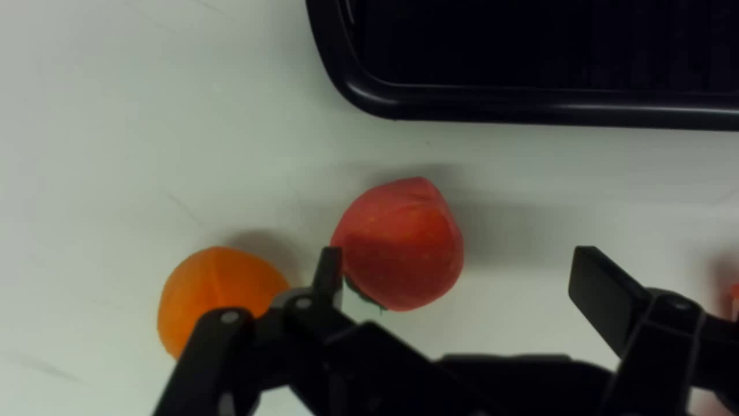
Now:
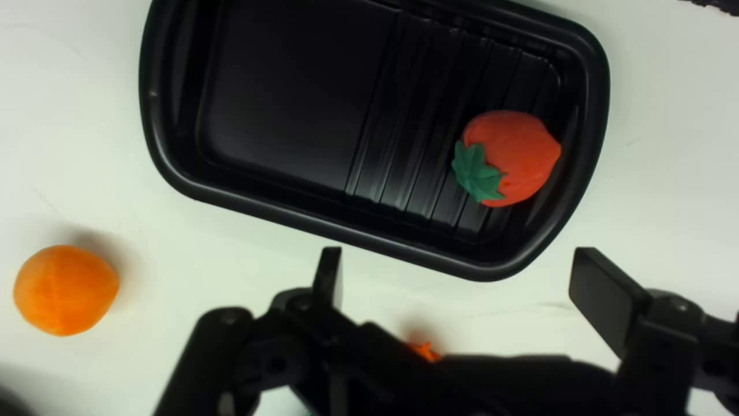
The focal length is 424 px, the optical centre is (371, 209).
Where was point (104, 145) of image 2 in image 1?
[254, 114]
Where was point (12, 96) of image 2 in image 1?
[142, 84]
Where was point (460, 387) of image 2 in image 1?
on the gripper
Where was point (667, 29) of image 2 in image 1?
out of view
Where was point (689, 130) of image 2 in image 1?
out of view
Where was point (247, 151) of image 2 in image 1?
[436, 69]
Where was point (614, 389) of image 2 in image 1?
on the gripper
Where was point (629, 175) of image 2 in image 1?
out of view
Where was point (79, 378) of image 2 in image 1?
out of view
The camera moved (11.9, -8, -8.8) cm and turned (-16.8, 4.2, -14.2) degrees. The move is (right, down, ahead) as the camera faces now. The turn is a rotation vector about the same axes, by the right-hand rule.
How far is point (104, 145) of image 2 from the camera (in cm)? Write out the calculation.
Match in image 1: (254, 114)
Lens distortion: small
Corrected for the turn = (254, 114) rotated by (16.8, -4.2, 14.2) degrees = (250, -69)
Shift in y = -69 - 145 = -214 px
Pixels from centre = -69 - 209 = -278 px
Depth = (focal length × move down - pixels from centre × move ahead) / shift = (424 × (-8) - (-278) × (-8.8)) / (-214) = (-3392 - 2446.4) / (-214) = -5838.4 / (-214) = 27.3 cm
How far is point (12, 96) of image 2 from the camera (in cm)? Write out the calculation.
Match in image 1: (142, 84)
Lens distortion: small
Corrected for the turn = (142, 84) rotated by (16.8, -4.2, 14.2) degrees = (120, -151)
Shift in y = -151 - 96 = -247 px
Pixels from centre = -151 - 209 = -360 px
Depth = (focal length × move down - pixels from centre × move ahead) / shift = (424 × (-8) - (-360) × (-8.8)) / (-247) = (-3392 - 3168) / (-247) = -6560 / (-247) = 26.6 cm
